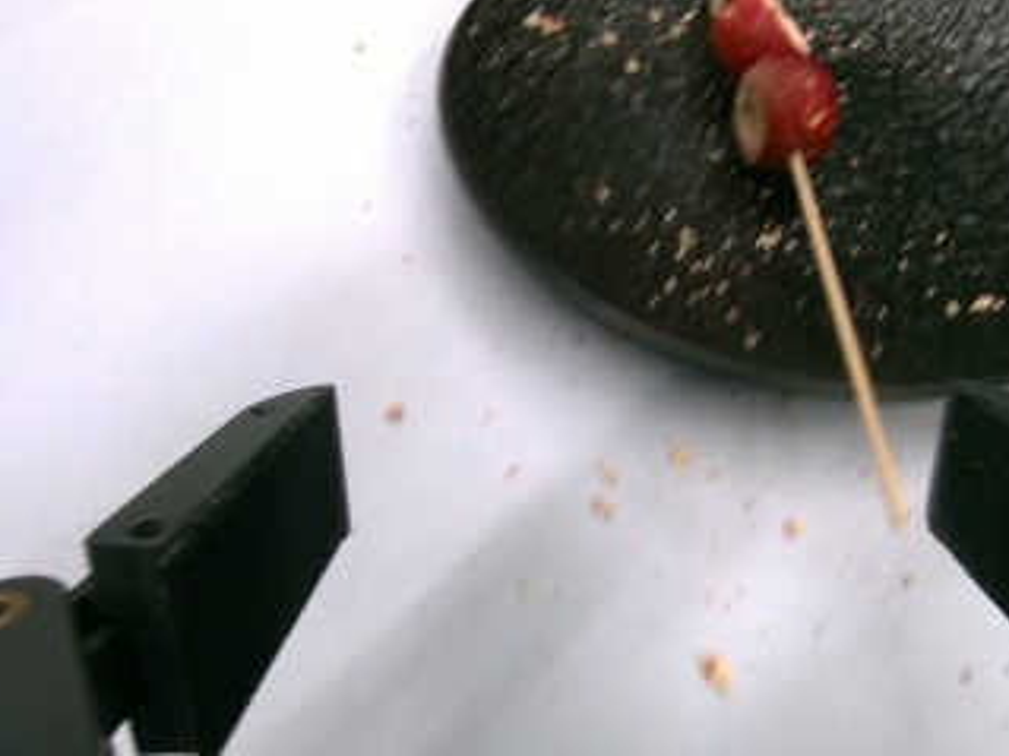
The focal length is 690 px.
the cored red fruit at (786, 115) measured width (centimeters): 2.8
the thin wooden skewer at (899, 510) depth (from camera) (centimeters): 15.6
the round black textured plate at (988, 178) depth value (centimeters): 20.2
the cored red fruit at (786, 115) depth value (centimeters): 18.2
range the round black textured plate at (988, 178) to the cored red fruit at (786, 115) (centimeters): 7.1
